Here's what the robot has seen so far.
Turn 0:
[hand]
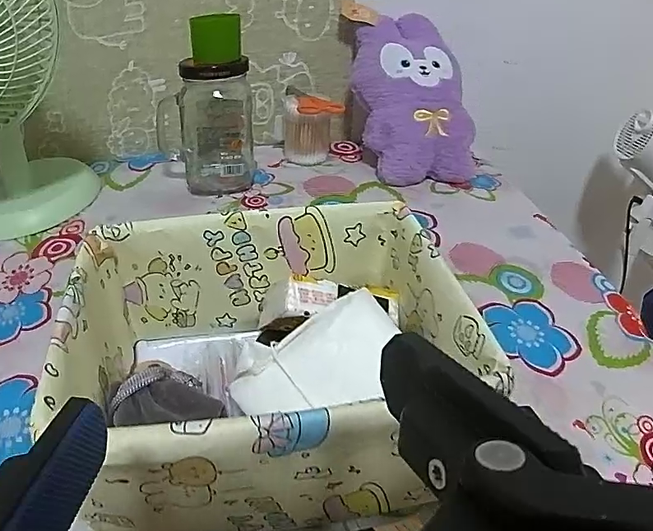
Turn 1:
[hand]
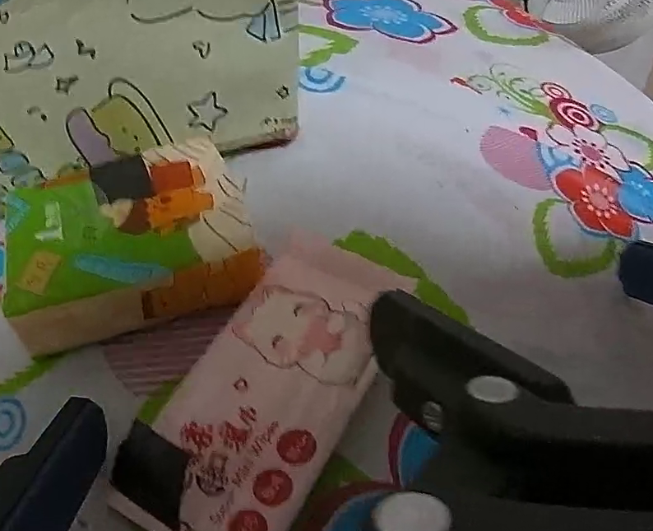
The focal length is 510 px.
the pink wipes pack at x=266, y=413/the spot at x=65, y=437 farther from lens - the pink wipes pack at x=266, y=413
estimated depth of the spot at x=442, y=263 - 157 mm
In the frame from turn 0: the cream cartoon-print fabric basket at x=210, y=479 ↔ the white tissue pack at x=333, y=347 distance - 89 mm
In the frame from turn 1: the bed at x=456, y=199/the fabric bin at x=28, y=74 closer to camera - the fabric bin
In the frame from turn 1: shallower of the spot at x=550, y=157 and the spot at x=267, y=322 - the spot at x=267, y=322
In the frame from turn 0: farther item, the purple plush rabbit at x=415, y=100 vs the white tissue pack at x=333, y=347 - the purple plush rabbit
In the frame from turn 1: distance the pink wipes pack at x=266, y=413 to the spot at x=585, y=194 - 152 mm
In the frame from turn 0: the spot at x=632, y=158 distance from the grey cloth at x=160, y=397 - 697 mm
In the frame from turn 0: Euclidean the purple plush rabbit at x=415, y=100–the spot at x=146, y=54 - 330 mm
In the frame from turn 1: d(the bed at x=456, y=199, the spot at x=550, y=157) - 57 mm
